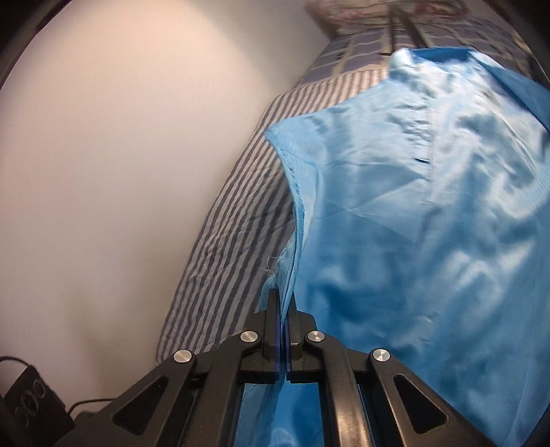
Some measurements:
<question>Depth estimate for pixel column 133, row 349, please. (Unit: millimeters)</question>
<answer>384 millimeters</answer>
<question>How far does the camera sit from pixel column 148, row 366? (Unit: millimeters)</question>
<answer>407 millimeters</answer>
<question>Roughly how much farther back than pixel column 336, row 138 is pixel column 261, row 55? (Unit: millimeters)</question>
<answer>285 millimeters</answer>
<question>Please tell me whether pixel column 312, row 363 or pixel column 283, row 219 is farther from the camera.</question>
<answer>Pixel column 283, row 219</answer>
